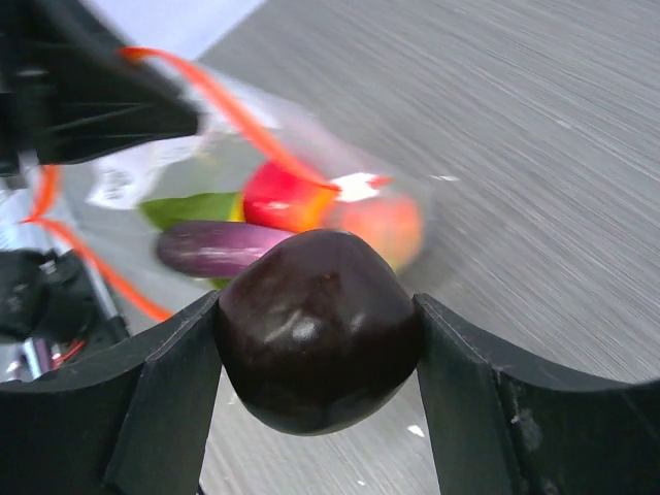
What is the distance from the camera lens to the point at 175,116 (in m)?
0.216

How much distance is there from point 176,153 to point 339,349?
0.200 meters

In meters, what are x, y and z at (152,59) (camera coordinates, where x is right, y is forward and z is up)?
(-0.086, 0.201, 0.097)

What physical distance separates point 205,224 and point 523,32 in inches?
16.01

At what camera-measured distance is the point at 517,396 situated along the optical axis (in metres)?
0.069

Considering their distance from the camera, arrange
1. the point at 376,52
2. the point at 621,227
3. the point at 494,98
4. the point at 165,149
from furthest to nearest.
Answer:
1. the point at 376,52
2. the point at 494,98
3. the point at 621,227
4. the point at 165,149

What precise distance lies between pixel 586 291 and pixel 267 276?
0.316 metres

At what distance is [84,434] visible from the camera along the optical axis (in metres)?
0.062

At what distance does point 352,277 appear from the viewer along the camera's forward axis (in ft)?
0.381

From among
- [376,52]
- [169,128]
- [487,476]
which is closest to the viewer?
[487,476]

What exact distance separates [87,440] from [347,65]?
523 millimetres

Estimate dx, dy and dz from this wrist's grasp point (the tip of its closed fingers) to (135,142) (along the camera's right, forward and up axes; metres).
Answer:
(-0.098, 0.065, 0.076)

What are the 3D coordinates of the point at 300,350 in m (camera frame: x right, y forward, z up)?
(-0.006, 0.107, -0.026)

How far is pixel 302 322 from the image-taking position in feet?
0.356

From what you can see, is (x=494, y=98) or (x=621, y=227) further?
(x=494, y=98)

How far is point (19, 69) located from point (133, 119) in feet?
0.188

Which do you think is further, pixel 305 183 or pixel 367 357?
pixel 305 183

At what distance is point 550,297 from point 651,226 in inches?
4.00

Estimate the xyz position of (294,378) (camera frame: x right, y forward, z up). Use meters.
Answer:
(-0.008, 0.107, -0.033)

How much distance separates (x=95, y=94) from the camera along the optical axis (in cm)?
18.6

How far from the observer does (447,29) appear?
0.479 m

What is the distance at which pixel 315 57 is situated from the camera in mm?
532

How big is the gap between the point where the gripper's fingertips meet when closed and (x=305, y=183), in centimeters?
16.4

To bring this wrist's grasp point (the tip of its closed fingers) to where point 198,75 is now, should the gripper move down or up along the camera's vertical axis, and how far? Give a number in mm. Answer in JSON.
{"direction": "up", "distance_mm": 105}

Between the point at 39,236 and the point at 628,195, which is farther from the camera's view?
the point at 39,236

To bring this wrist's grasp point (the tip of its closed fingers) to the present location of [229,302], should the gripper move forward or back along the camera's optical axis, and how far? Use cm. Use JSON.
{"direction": "back", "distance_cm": 2.6}

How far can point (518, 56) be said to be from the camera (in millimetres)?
435
